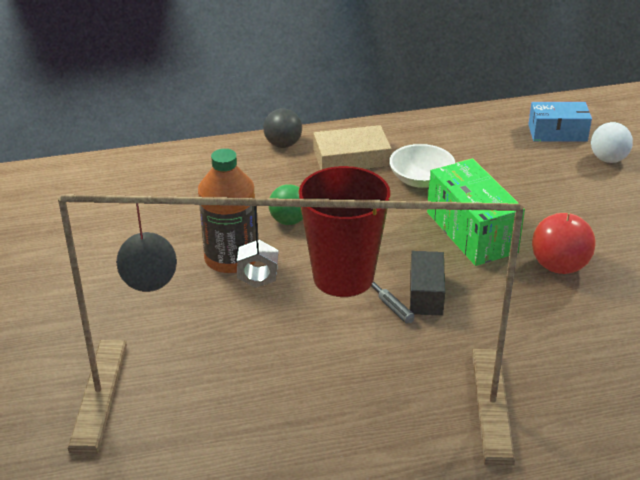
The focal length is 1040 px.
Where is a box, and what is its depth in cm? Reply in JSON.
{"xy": [473, 226], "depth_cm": 127.9}
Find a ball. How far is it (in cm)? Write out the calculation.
Pixel: (611, 142)
Edge pixels: (591, 143), (632, 143)
Apparent size = 632 - 591 = 41 px
Actual size ≈ 5.5 cm
Distance from the camera = focal length * actual size / apparent size = 1040 * 5.5 / 41 = 139.5 cm
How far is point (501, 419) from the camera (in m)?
1.084
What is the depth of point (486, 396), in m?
1.110
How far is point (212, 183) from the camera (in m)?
1.232
